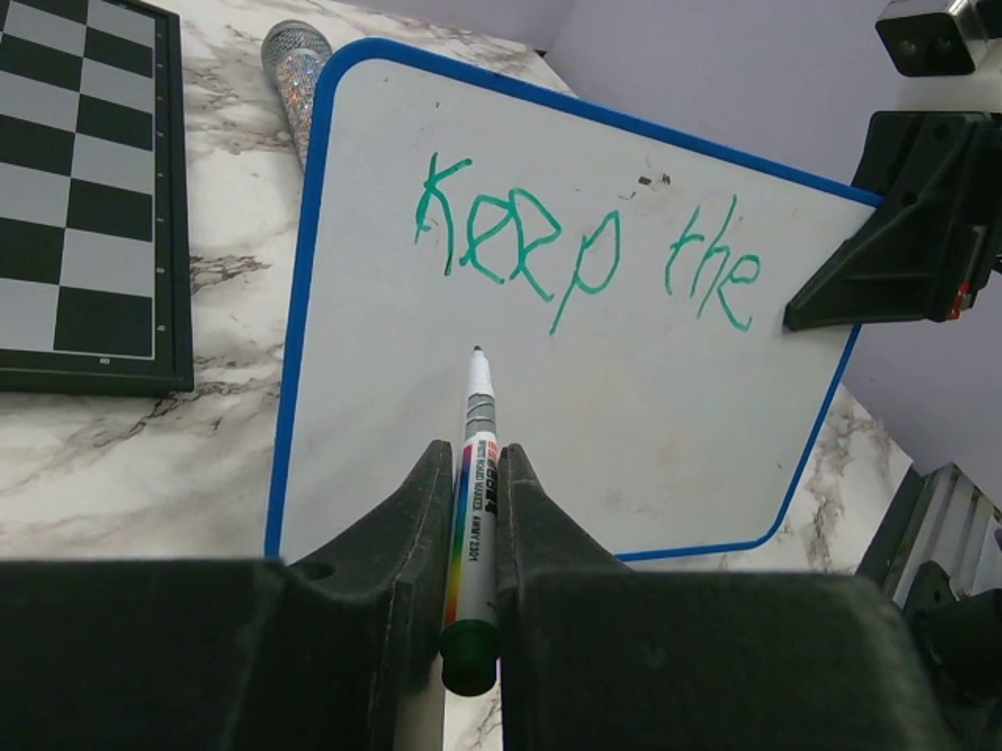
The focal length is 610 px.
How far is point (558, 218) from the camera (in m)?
0.240
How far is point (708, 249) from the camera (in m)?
0.275
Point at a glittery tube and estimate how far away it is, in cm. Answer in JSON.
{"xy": [293, 50], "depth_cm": 43.3}
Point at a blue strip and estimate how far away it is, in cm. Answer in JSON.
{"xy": [364, 50], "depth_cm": 19.1}
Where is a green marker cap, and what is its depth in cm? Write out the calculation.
Position in the image: (467, 645)
Opposite edges: (469, 620), (469, 695)
Span in pixels = 695 - 620 = 75 px
Actual span ≈ 1.1 cm
Depth = focal length × actual span / span in pixels = 610 × 1.1 / 75 = 8.9 cm
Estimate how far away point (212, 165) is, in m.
0.378
